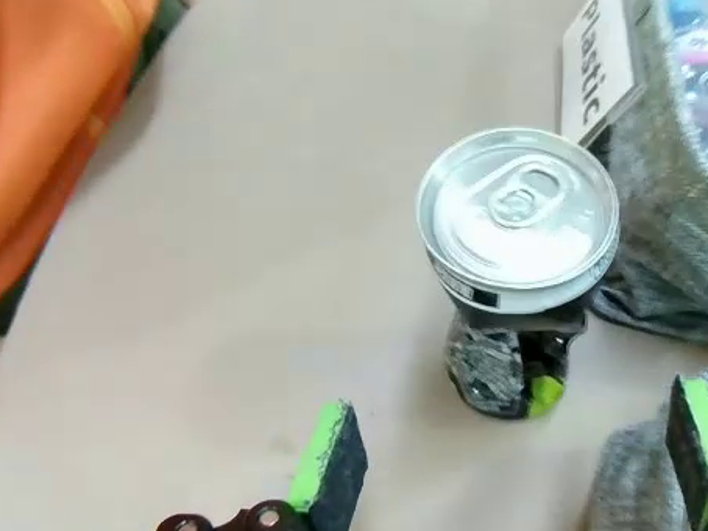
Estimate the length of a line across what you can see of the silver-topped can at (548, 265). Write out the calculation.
Real size ≈ 4.6 cm
Edges: (444, 287), (615, 251)
Size in pixels = √((615 − 444)² + (287 − 251)²) = 175 px
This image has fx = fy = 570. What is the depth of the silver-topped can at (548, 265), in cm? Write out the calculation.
Distance from the camera = focal length × real size / size in pixels = 570 × 4.6 / 175 = 15.0 cm
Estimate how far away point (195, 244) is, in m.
0.295
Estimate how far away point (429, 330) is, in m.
0.269
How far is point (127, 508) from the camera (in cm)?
22.4
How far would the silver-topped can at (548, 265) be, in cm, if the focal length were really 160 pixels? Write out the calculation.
Distance from the camera = focal length × real size / size in pixels = 160 × 4.6 / 175 = 4.2 cm
